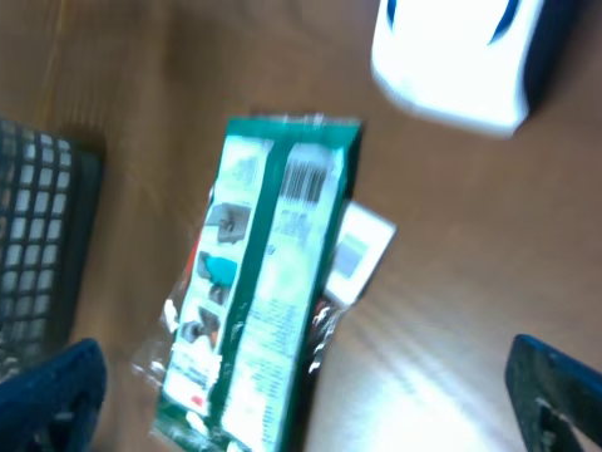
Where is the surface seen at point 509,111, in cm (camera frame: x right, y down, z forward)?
(11.3, -6.2, 21.9)

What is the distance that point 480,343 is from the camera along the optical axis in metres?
0.244

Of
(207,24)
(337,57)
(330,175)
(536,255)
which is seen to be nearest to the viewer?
(536,255)

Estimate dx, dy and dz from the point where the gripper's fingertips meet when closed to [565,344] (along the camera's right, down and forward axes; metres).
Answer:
(0.142, 0.029, 0.123)

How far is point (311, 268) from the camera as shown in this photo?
11.95 inches

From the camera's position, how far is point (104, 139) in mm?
591

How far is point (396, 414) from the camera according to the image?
27.5 centimetres

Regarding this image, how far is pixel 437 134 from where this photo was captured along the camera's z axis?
27.3cm

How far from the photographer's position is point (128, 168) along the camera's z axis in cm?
54.0

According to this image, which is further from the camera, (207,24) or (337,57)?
(207,24)

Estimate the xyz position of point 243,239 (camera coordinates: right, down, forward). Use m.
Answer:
(-0.048, 0.011, 0.340)

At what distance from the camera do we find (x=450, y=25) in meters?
0.203

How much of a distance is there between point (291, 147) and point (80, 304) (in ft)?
1.495

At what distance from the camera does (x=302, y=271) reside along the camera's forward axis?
30.7cm

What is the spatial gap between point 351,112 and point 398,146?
2.03 inches

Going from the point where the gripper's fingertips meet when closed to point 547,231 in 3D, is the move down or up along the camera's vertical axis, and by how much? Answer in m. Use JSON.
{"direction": "up", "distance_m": 0.031}

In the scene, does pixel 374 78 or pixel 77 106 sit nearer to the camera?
pixel 374 78

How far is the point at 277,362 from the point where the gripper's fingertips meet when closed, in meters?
0.224

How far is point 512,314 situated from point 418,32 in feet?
0.547

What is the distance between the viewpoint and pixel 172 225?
0.462 metres

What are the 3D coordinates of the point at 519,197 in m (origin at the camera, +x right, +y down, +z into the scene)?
(0.128, -0.017, 0.238)

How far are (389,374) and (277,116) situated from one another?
0.235 m

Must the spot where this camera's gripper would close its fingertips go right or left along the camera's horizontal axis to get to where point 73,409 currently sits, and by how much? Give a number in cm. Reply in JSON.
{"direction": "left", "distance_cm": 4.6}

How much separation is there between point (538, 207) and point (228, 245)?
0.231 metres

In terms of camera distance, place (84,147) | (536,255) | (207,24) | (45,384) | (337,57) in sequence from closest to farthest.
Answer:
(45,384)
(536,255)
(337,57)
(207,24)
(84,147)

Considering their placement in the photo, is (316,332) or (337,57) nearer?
(316,332)

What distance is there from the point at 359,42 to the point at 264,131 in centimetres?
10.4
